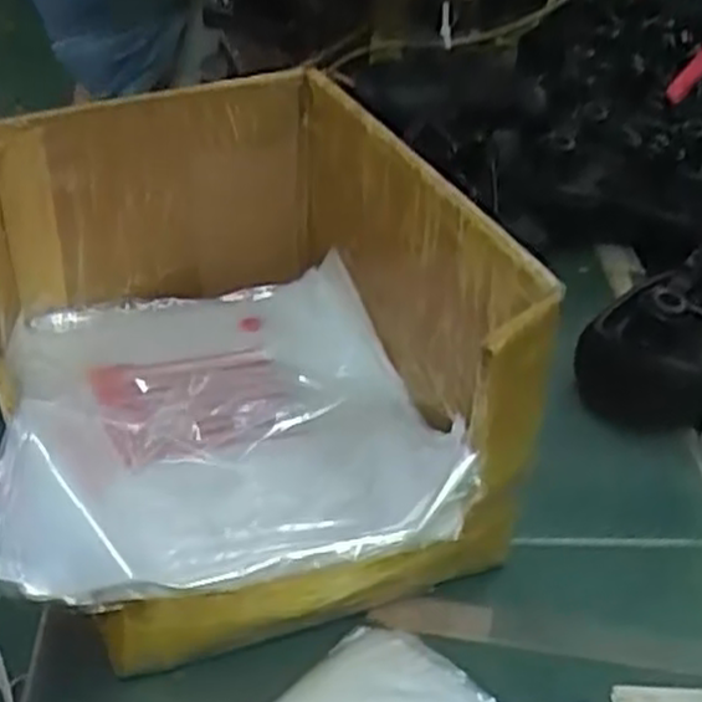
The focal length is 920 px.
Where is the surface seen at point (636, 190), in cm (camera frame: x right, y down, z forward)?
(28.1, -15.7, 99.0)

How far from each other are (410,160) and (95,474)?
1.008ft

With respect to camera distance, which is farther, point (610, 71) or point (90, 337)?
point (610, 71)

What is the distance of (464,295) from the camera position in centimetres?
64.4

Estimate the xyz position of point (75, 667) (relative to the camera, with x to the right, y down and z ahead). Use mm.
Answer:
(-243, 281, 768)

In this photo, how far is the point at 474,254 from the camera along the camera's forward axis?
618 mm

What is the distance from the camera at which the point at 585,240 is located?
1.02 metres

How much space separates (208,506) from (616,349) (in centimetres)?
40.1

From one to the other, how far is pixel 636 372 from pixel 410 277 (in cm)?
20.4

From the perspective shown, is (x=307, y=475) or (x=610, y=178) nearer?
(x=307, y=475)

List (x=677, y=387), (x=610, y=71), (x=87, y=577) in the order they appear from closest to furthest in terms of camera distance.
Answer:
1. (x=87, y=577)
2. (x=677, y=387)
3. (x=610, y=71)

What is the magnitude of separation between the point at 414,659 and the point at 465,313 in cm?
23.4

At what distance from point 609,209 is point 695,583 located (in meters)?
0.45

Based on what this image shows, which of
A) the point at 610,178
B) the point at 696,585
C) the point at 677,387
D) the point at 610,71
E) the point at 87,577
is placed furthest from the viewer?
the point at 610,71

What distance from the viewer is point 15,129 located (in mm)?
736

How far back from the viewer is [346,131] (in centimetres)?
75.5

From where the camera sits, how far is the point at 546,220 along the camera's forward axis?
100.6 centimetres

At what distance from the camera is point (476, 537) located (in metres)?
0.62

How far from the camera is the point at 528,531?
2.327 feet

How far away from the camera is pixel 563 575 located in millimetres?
662

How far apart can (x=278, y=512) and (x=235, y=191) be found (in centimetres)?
35.7

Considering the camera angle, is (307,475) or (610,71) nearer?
(307,475)

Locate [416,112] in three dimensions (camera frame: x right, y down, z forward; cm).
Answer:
(7.1, -27.3, 111.9)
